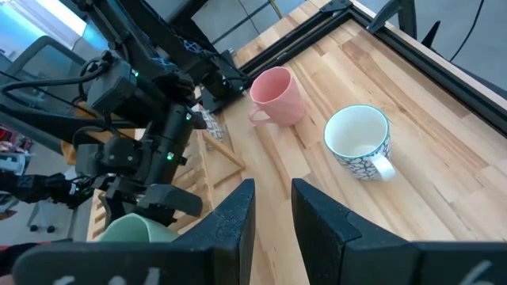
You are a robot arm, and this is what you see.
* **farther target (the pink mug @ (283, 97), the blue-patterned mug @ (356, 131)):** the pink mug
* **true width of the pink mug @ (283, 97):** 9.7cm
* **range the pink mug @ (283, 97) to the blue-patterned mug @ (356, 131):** 14.3cm
